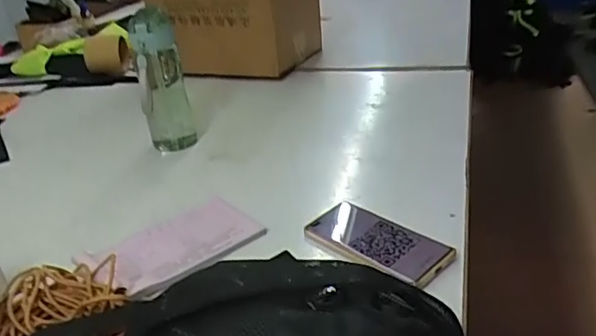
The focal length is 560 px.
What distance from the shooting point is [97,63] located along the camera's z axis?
1.192 meters

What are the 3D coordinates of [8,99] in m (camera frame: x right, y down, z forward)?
(-0.565, -0.133, 1.121)

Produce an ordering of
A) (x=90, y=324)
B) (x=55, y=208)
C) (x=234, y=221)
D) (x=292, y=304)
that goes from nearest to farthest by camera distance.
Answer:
(x=292, y=304)
(x=90, y=324)
(x=234, y=221)
(x=55, y=208)

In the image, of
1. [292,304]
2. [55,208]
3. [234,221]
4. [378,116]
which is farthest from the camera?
[378,116]

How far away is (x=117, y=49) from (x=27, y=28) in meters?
0.336

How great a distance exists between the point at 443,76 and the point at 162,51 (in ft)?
1.871

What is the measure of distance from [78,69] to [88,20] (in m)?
0.369

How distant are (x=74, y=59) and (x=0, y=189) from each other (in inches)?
19.33

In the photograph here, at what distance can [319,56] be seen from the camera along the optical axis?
4.160ft

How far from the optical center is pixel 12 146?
93.5 cm

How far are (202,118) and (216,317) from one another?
952 millimetres

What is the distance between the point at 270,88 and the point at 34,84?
487mm

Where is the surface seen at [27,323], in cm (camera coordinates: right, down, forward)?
(-25.0, 14.4, 52.6)

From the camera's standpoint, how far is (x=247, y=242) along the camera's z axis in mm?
651

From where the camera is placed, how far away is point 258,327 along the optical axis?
45.8 cm

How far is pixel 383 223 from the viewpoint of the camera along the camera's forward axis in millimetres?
628

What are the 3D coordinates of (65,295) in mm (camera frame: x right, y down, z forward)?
(-227, 125, 554)

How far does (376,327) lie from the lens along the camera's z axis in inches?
17.09

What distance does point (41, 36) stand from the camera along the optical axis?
132.0 centimetres

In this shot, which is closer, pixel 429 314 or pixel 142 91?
pixel 429 314

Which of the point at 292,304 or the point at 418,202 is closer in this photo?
the point at 292,304

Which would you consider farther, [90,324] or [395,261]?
[395,261]

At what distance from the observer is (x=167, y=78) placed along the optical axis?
83.5cm
